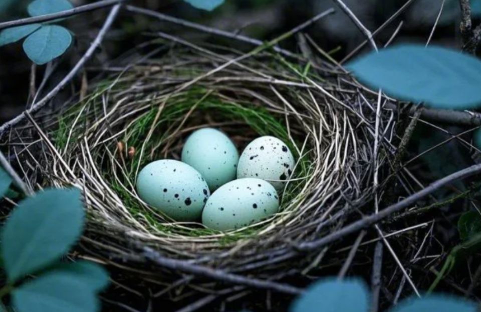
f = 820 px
1. How long is the speckled egg located at (240, 204)?
2.6 cm.
2. How far from the camera would you say the speckled egg located at (240, 204) is?
27.1 cm.
